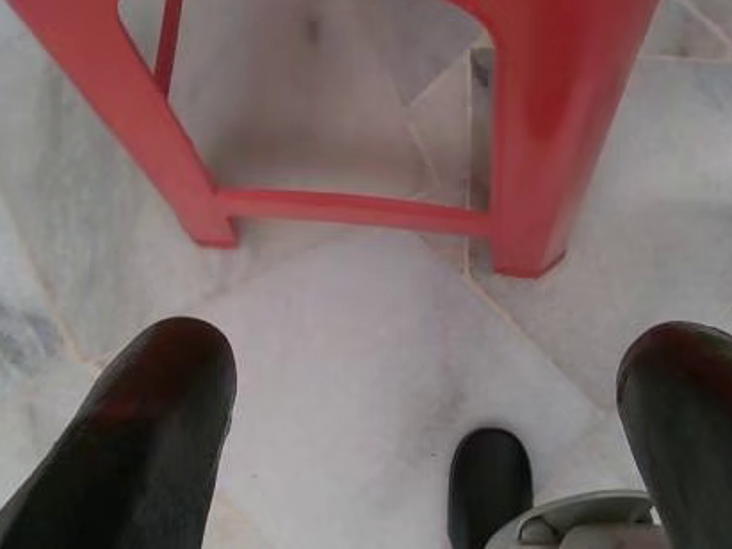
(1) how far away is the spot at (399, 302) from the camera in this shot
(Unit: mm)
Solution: 640 millimeters
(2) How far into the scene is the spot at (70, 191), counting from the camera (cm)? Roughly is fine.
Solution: 68 centimeters
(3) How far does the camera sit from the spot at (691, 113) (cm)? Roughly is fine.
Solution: 65 centimeters
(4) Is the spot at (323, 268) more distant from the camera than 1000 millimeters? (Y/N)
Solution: N
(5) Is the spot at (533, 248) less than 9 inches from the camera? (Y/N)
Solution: N
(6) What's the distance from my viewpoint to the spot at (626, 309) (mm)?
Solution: 624 millimeters
